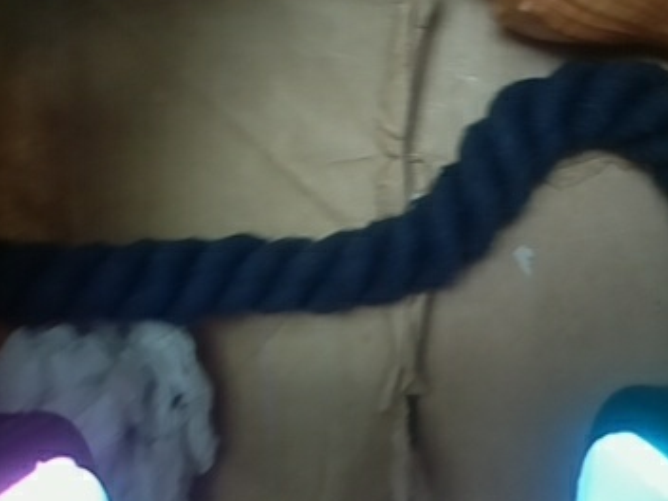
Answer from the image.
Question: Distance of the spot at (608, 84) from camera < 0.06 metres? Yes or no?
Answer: no

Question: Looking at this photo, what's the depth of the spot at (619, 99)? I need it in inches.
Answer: I'd say 4.3 inches.

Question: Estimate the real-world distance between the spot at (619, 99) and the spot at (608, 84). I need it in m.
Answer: Roughly 0.003 metres.

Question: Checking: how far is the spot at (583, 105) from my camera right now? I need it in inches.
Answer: Looks like 4.4 inches.

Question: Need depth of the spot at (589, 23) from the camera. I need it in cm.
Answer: Close to 10.7 centimetres.

